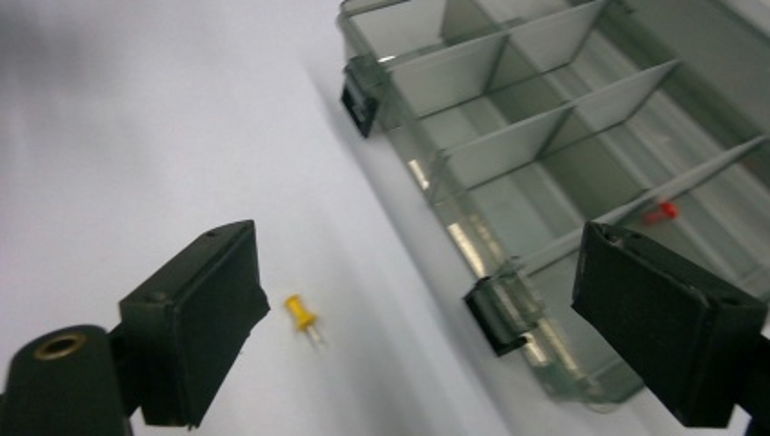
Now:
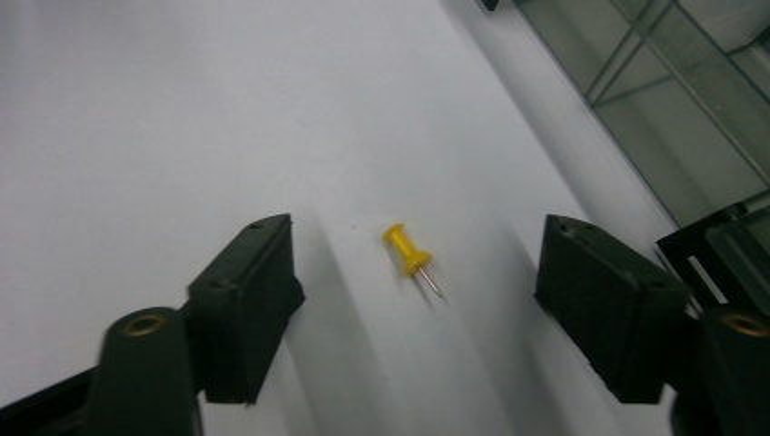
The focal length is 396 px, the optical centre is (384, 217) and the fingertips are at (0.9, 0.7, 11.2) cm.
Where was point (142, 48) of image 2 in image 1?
[108, 159]
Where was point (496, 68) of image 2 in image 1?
[369, 179]
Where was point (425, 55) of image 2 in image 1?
[320, 170]
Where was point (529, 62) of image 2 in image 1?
[392, 175]
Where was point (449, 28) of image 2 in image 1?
[337, 149]
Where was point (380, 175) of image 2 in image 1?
[284, 259]
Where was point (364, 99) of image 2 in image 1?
[275, 203]
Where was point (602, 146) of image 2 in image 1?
[438, 233]
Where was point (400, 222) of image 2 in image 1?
[297, 293]
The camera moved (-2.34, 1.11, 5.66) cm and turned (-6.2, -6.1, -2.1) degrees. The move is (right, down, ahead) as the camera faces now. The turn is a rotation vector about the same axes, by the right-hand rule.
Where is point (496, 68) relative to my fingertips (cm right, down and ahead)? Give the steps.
In image 1: (369, 179)
Lens distortion: small
Corrected for the turn = (369, 179) rotated by (6.2, 6.1, 2.1) degrees = (414, 135)
Disparity in x = 414 - 496 = -82 px
Pixels from centre = 414 - 384 = 30 px
Depth = (focal length * move right - pixels from centre * move ahead) / disparity = (396 * (-2.34) - 30 * 5.66) / (-82) = (-926.64 - 169.8) / (-82) = -1096.44 / (-82) = 13.4 cm
Right of the camera = (x - centre x) * depth / focal length = (496 - 384) * 13.4 / 396 = 3.8 cm
Down from the camera = (y - centre y) * depth / focal length = (68 - 217) * 13.4 / 396 = -5.0 cm
From the fingertips = (right, down, depth) - fingertips = (3.8, -5.0, 13.4) - (0.9, 0.7, 11.2) = (2.9, -5.7, 2.2) cm
Between the fingers? no
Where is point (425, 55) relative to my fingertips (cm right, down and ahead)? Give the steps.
In image 1: (320, 170)
Lens distortion: small
Corrected for the turn = (320, 170) rotated by (6.2, 6.1, 2.1) degrees = (364, 125)
Disparity in y = 125 - 55 = 70 px
Pixels from centre = 125 - 217 = -92 px
Depth = (focal length * move down - pixels from centre * move ahead) / disparity = (396 * 1.11 - (-92) * 5.66) / 70 = (439.56 - (-520.72)) / 70 = 960.28 / 70 = 13.7 cm
Right of the camera = (x - centre x) * depth / focal length = (425 - 384) * 13.7 / 396 = 1.4 cm
Down from the camera = (y - centre y) * depth / focal length = (55 - 217) * 13.7 / 396 = -5.6 cm
From the fingertips = (right, down, depth) - fingertips = (1.4, -5.6, 13.7) - (0.9, 0.7, 11.2) = (0.5, -6.3, 2.5) cm
Between the fingers? no
